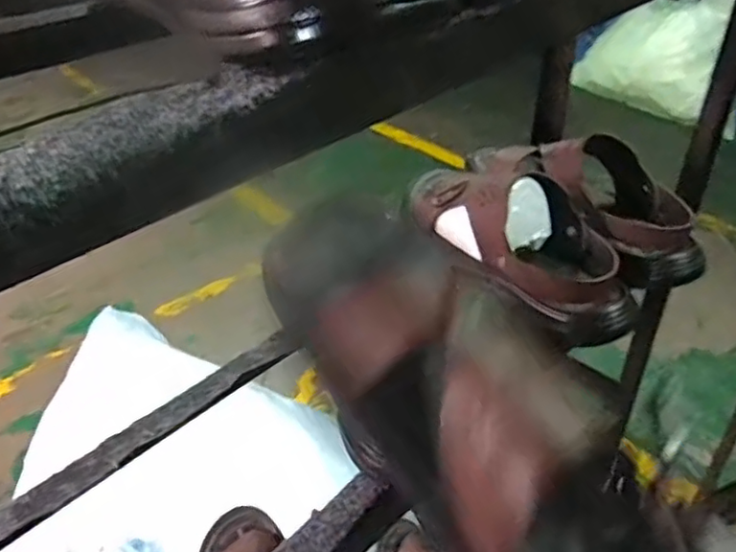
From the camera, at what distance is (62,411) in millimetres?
1461

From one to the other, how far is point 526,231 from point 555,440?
0.35 meters

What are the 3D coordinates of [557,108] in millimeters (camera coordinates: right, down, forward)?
(227, -201, 751)

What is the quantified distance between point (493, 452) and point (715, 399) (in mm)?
2140

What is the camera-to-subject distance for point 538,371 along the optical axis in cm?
27.1

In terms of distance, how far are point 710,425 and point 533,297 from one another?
1648 mm

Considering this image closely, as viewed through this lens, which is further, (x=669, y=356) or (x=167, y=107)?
(x=669, y=356)

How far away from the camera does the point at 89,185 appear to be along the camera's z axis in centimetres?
16.6

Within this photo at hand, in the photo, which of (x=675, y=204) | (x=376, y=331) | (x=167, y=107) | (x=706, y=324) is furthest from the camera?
(x=706, y=324)

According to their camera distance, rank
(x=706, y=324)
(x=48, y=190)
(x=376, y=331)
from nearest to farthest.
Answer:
1. (x=48, y=190)
2. (x=376, y=331)
3. (x=706, y=324)

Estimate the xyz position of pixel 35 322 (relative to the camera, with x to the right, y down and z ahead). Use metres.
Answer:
(-1.212, 0.170, 2.253)

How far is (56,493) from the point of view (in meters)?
0.42

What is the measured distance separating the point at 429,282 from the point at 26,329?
2.28 meters

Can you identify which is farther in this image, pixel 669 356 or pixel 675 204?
pixel 669 356

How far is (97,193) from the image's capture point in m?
0.17

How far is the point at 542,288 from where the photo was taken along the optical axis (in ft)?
1.74

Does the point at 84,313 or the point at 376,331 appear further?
the point at 84,313

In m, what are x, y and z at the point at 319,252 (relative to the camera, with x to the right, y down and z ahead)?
(-0.026, -0.012, 0.330)

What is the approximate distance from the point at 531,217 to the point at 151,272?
8.282 ft

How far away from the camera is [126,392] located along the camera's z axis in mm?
1503

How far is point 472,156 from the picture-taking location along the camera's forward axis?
0.77 metres

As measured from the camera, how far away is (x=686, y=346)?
234.6 cm

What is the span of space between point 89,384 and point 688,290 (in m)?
2.08
